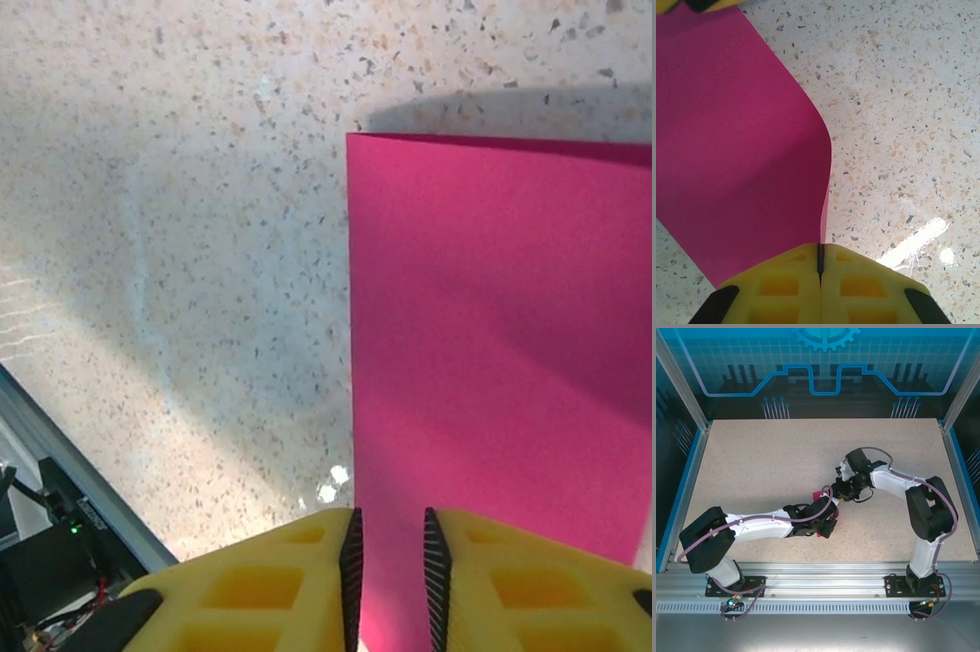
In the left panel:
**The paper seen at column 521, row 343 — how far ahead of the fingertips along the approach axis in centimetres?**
Approx. 4.3 cm.

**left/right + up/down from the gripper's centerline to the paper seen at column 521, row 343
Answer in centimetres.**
Right 3.0 cm, up 1.5 cm.

